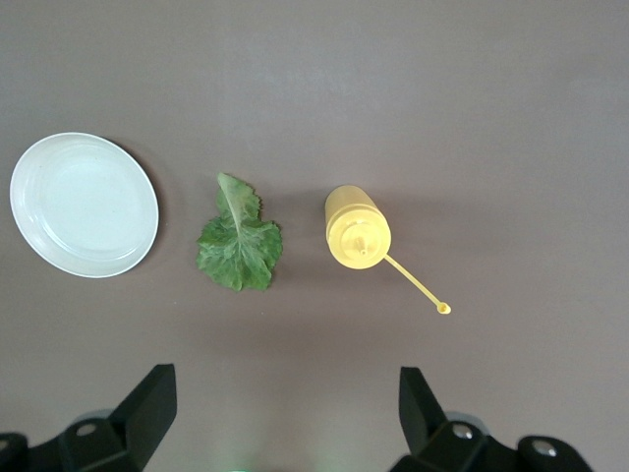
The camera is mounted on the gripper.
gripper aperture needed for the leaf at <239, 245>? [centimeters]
approx. 11.1cm
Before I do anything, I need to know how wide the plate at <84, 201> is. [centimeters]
approx. 20.0cm
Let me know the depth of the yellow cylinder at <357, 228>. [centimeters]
approx. 36.3cm
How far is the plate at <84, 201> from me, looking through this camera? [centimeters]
approx. 52.5cm
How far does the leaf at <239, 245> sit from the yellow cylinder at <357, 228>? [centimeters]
approx. 21.9cm
